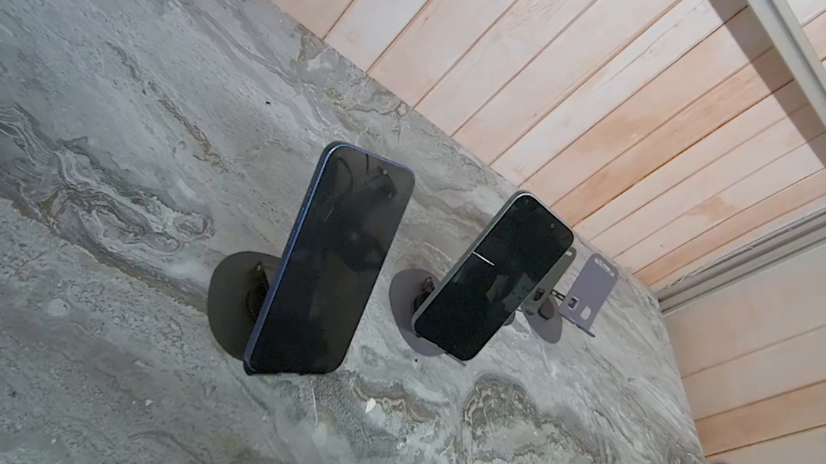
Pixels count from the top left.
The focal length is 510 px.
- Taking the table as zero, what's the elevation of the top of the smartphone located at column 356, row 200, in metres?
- 0.132 m.
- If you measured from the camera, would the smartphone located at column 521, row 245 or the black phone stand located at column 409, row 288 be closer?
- The smartphone.
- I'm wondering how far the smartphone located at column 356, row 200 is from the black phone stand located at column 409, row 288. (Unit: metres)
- 0.186 m.
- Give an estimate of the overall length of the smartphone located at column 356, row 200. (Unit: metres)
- 0.140 m.
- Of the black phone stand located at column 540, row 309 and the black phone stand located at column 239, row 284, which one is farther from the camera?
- The black phone stand located at column 540, row 309.
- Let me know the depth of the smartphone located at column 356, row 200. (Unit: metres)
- 0.313 m.
